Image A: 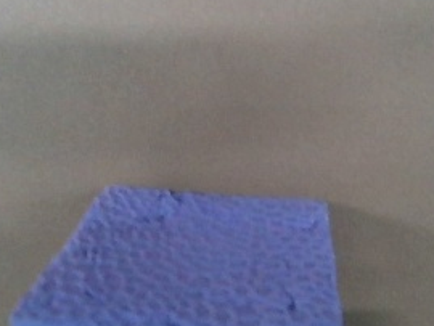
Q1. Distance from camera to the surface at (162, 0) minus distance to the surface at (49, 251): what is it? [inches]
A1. -1.0

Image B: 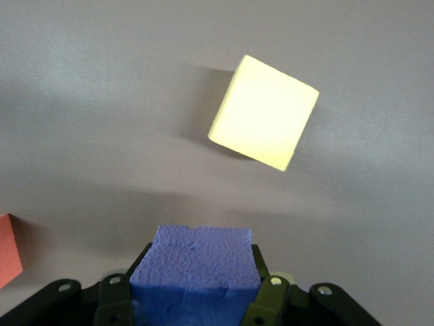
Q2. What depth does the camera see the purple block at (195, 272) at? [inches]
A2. 4.7

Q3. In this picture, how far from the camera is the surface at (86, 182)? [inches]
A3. 9.6

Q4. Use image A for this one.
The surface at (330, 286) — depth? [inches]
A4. 4.8

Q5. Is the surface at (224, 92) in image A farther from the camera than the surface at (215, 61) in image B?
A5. No.

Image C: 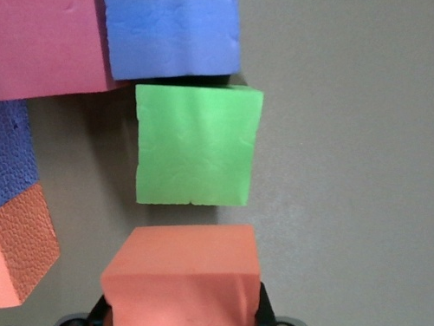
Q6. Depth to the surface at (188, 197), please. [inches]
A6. 6.7

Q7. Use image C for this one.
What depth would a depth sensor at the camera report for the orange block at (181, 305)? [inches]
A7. 4.8

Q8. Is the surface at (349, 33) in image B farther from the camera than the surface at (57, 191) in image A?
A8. Yes.

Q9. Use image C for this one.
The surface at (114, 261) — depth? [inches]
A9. 5.2

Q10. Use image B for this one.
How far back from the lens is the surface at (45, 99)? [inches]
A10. 9.0

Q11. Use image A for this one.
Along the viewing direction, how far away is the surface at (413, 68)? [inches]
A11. 5.7

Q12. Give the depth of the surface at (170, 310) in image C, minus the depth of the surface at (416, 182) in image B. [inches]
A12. -5.5

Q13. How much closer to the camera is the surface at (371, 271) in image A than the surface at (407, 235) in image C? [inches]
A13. 3.4

